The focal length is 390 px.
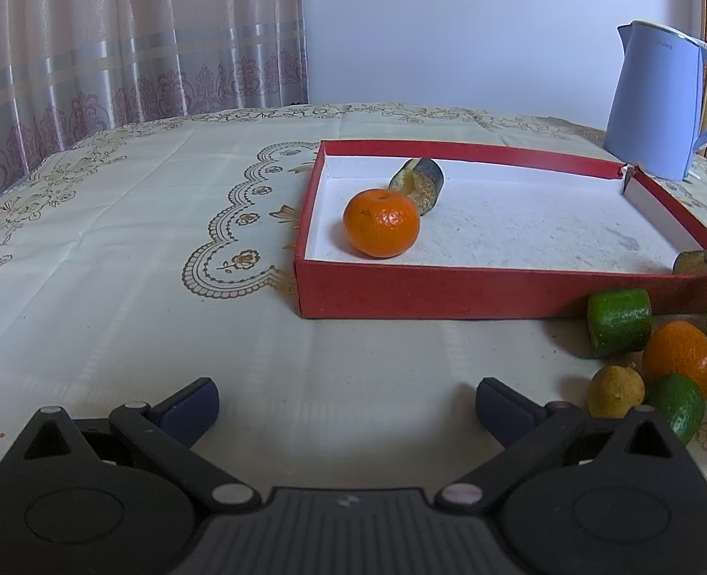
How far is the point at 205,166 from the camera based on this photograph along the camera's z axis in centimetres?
36.7

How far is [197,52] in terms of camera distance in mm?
796

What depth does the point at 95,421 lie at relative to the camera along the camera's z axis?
0.268 feet

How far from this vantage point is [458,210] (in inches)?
10.98

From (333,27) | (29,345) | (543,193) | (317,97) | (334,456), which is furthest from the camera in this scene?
(317,97)

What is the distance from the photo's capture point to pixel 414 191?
0.258 meters

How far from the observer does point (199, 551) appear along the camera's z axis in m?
0.044

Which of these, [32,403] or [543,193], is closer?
[32,403]

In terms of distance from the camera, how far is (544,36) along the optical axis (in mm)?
831

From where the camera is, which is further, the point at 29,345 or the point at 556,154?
the point at 556,154

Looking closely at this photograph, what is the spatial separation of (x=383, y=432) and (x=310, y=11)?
1318 mm

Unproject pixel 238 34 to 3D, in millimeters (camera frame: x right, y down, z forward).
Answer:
(-337, -745, 945)

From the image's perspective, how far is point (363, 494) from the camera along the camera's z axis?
0.061 m

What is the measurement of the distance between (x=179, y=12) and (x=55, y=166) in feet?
1.785

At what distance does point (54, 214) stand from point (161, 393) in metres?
0.282

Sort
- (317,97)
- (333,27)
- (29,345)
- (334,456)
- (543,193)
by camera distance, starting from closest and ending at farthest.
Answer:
1. (334,456)
2. (29,345)
3. (543,193)
4. (333,27)
5. (317,97)

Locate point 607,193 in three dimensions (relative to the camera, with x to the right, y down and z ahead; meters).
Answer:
(0.252, -0.093, 0.322)

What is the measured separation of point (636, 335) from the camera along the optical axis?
5.84 inches

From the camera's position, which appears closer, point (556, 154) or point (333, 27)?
point (556, 154)

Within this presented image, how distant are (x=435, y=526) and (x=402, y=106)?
0.614 metres

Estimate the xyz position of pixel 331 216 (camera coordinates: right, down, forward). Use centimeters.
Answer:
(-1.5, -4.9, 27.0)

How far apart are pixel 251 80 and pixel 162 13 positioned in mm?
414

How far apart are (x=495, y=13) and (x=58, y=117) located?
1.130 meters
